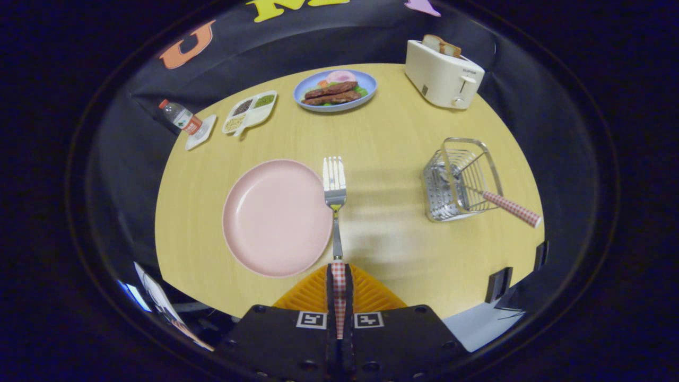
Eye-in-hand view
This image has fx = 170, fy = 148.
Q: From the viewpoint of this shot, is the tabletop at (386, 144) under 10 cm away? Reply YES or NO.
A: NO.
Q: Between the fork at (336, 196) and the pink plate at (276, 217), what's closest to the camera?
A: The fork, by the look of it.
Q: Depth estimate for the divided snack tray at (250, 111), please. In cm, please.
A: Its depth is about 35.1 cm.
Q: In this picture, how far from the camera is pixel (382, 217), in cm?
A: I'd say 25.3 cm.
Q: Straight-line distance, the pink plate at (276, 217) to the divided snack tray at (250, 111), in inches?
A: Around 13.4 in, point to point.
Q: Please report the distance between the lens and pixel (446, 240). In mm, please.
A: It's 227 mm away.
